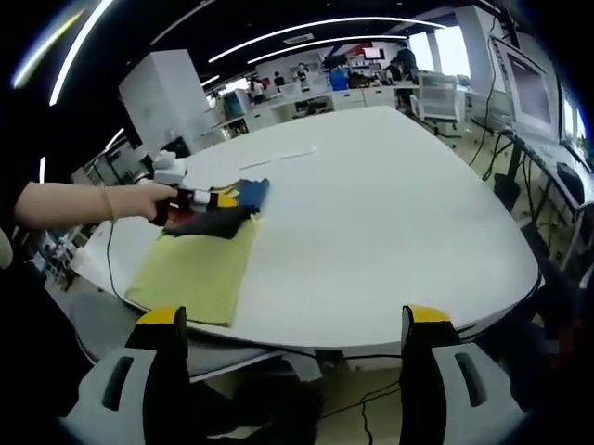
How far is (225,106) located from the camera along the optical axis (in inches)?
90.61

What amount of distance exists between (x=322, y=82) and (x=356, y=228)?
8.135 ft

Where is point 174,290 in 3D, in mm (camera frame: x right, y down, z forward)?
(-244, 139, 336)

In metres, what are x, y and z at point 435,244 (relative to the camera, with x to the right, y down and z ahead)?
(0.219, 0.032, 0.244)

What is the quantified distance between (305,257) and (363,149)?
1.331ft

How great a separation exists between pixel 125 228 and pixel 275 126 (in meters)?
1.032

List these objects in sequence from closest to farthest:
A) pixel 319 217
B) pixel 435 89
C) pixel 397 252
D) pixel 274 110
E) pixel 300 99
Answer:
1. pixel 397 252
2. pixel 319 217
3. pixel 435 89
4. pixel 300 99
5. pixel 274 110

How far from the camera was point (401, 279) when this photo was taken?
0.229m

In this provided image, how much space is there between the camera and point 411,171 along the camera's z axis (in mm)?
393

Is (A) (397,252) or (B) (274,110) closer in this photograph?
(A) (397,252)

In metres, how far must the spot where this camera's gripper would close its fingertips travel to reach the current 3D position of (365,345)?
0.126

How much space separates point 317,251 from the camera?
1.033 ft

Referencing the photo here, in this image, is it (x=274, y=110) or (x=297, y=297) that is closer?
(x=297, y=297)

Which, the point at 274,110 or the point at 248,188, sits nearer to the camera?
the point at 248,188

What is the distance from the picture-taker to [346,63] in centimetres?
425.9

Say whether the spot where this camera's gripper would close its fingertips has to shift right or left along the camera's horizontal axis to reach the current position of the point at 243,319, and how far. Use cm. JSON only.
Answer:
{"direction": "left", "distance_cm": 8.4}

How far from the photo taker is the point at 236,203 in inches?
15.98

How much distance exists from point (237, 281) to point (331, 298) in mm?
162

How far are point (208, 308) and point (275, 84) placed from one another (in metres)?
6.895

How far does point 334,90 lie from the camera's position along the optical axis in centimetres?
205.6

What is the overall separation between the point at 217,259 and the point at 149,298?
0.204 metres

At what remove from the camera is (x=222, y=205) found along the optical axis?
1.241ft

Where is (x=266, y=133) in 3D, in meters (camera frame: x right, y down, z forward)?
(-0.151, -0.515, 1.033)

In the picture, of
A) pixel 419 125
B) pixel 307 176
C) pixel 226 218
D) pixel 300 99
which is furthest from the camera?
pixel 300 99

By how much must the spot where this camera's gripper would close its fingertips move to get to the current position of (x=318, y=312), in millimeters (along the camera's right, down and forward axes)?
(22, 62, 109)

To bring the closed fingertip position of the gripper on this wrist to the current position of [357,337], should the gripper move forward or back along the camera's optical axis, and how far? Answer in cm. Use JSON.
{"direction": "forward", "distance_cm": 6.7}

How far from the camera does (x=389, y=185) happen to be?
38.1 cm
